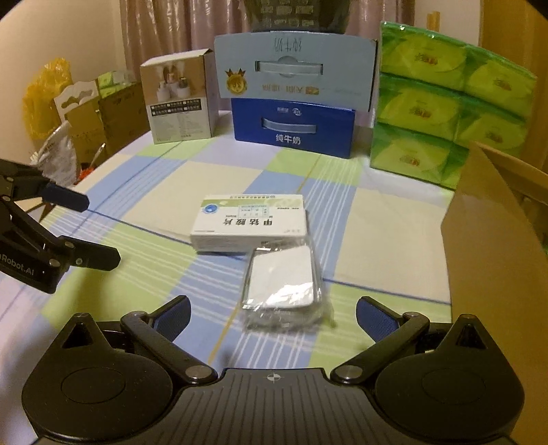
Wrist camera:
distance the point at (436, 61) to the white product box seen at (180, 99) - 444 mm
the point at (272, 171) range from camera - 381 mm
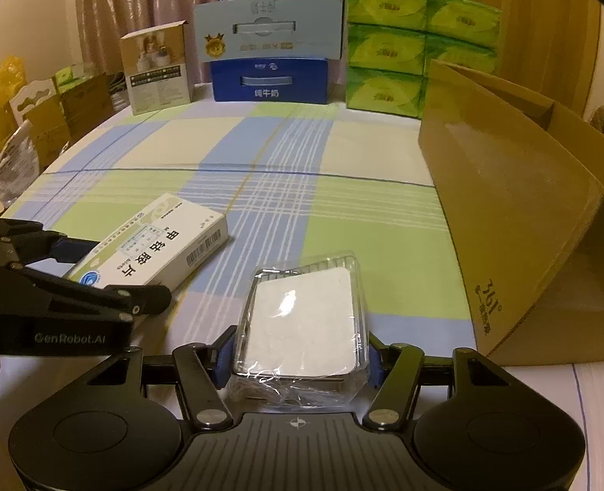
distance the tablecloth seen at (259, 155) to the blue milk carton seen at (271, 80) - 227 mm
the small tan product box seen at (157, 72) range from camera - 455 mm
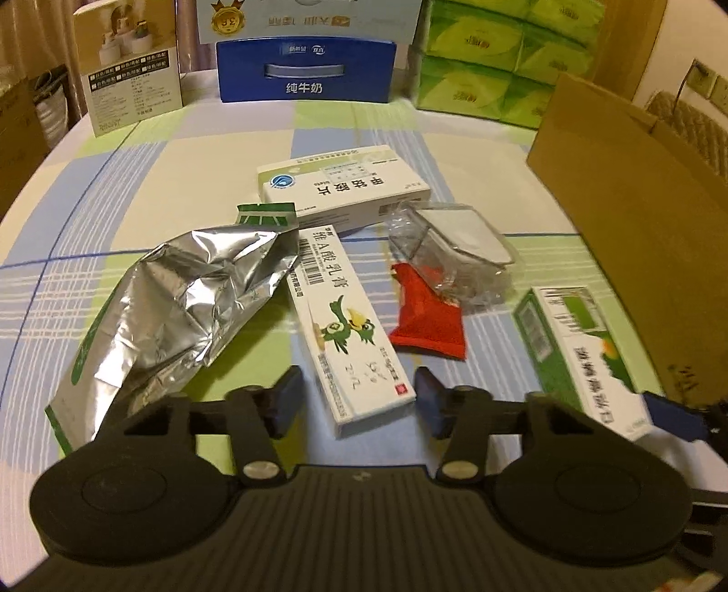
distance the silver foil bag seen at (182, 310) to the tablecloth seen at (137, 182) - 190 mm
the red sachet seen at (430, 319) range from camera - 191 mm
